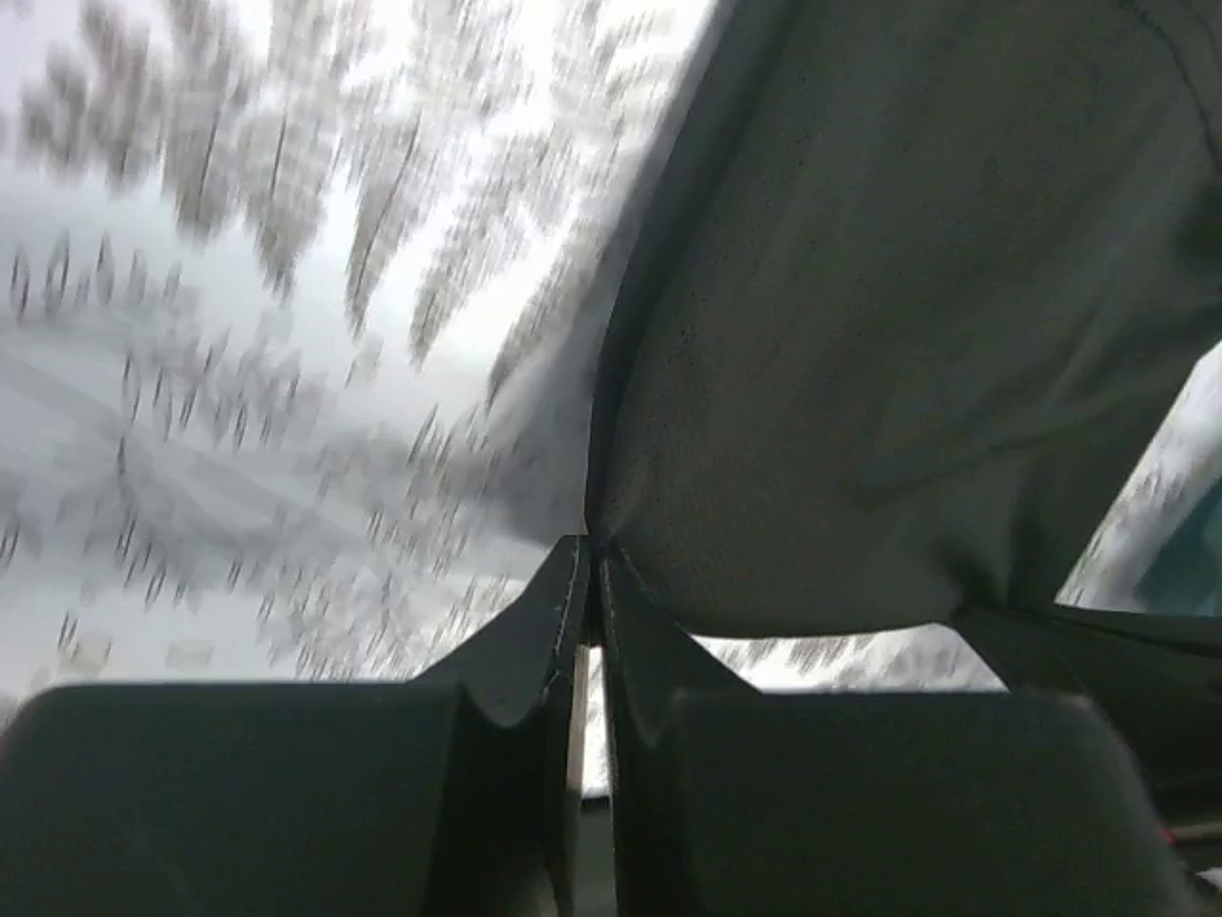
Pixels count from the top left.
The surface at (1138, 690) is 7 cm above the bed.
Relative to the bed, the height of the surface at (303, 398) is 0 cm.
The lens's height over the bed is 12 cm.
